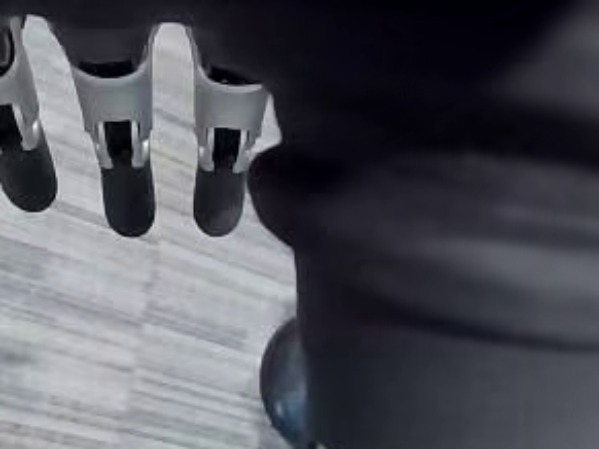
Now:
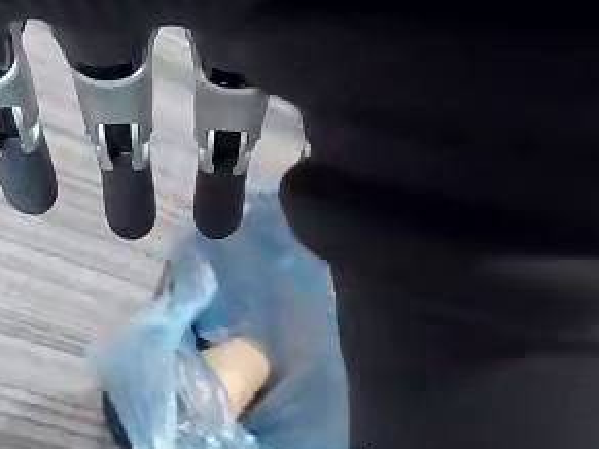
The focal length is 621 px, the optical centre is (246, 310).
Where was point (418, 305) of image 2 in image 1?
on the gripper
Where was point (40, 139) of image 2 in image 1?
on the gripper
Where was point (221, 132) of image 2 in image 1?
on the gripper
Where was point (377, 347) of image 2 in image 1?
on the gripper
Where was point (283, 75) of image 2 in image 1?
on the gripper
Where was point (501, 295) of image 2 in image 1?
on the gripper
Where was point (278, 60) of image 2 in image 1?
on the gripper
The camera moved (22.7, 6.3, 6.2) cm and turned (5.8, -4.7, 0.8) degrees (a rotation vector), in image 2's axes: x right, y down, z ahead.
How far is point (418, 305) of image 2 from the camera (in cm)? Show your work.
Match in image 1: it moves with the camera, so can't triangulate
Depth by eye ≈ 5.5 cm
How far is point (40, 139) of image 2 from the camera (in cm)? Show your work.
Match in image 1: it moves with the camera, so can't triangulate
Depth by eye ≈ 15.6 cm
